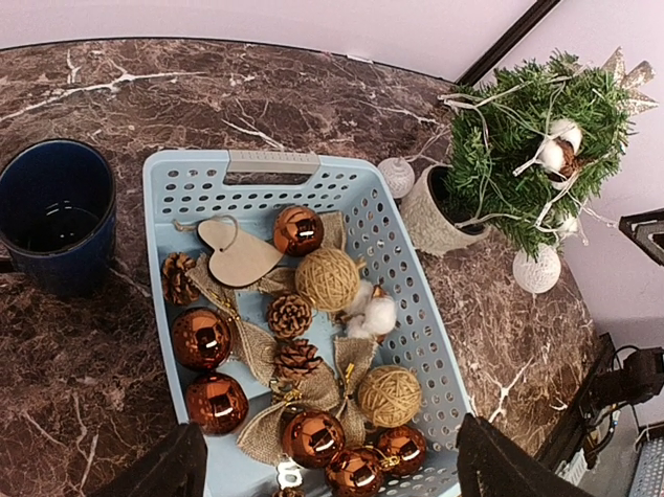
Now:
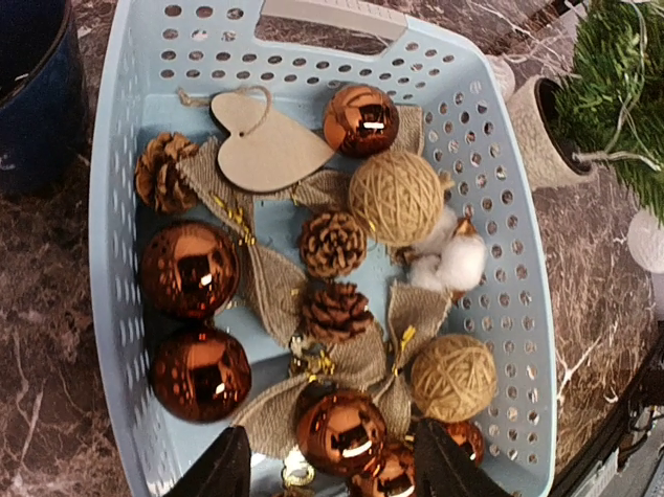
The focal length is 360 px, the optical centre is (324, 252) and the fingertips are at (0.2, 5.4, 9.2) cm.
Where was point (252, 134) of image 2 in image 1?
[228, 249]
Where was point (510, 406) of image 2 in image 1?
[438, 410]
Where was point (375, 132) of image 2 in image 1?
[308, 238]
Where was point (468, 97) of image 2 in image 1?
[370, 201]
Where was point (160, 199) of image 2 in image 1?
[176, 296]
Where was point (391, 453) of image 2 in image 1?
[353, 452]
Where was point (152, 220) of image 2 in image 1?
[172, 309]
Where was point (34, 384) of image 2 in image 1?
[91, 429]
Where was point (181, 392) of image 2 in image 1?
[206, 413]
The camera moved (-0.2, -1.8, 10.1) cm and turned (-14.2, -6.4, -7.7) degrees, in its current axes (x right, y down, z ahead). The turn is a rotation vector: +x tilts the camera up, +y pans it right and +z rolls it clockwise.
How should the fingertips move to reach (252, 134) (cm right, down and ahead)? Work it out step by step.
In image 1: (228, 249)
Lens distortion: small
Corrected for the turn = (228, 249) rotated by (14.2, 6.4, 7.7) degrees = (275, 148)
Shift in x = 275 - 252 = 23 px
Pixels from centre = 275 - 324 = -49 px
Depth = (focal length · move right - pixels from centre · move ahead) / shift = (360 · (-0.2) - (-49) · 10.1) / 23 = (-72 - (-494.9)) / 23 = 422.9 / 23 = 18.4 cm
Right of the camera ≈ -3.8 cm
Down from the camera ≈ -6.4 cm
Offset = (right, down, depth) - fingertips = (-3.8, -6.4, 18.4) - (0.2, 5.4, 9.2) = (-4.0, -11.8, 9.2) cm
Is that point where the fingertips would close? no
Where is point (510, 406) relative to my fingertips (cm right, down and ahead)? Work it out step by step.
In image 1: (438, 410)
Lens distortion: significant, but it mostly cancels in the depth
Corrected for the turn = (438, 410) rotated by (14.2, 6.4, 7.7) degrees = (457, 332)
Shift in y = 332 - 406 = -74 px
Pixels from centre = 332 - 252 = 80 px
Depth = (focal length · move down - pixels from centre · move ahead) / shift = (360 · (-1.8) - 80 · 10.1) / (-74) = (-648 - 808) / (-74) = -1456 / (-74) = 19.7 cm
Right of the camera ≈ 12.1 cm
Down from the camera ≈ 10.0 cm
Offset = (right, down, depth) - fingertips = (12.1, 10.0, 19.7) - (0.2, 5.4, 9.2) = (11.9, 4.6, 10.5) cm
Is that point where the fingertips would close? no
